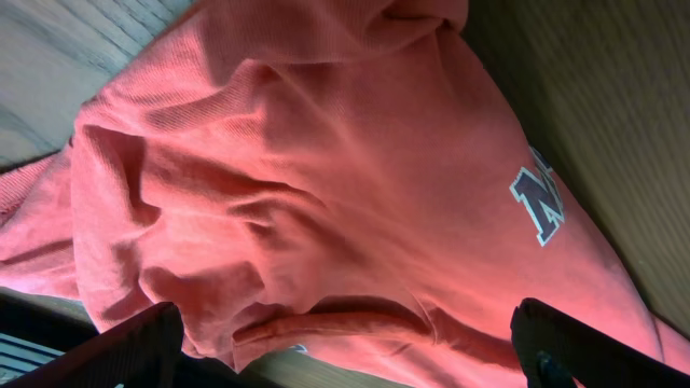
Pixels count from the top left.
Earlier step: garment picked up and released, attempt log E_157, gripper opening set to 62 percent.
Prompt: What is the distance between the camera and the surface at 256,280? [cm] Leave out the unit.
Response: 18.7

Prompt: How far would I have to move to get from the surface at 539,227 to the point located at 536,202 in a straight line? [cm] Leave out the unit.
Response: 1.5

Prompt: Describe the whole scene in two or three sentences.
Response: A crumpled coral-red piece of clothing is spread over a wooden surface, with dark lettering edged in white visible on its right side. The wood looks pale grey at the upper left and darker brown at the right. Two dark gripper fingers reach in from the bottom left and bottom right.

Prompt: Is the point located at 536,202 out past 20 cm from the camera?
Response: no

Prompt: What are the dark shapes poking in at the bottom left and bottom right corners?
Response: They are the fingers of the gripper.

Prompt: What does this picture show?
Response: It shows a rumpled reddish garment lying on a wooden surface, seen from just above a gripper.

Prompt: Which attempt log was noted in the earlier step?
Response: Attempt log E_157.

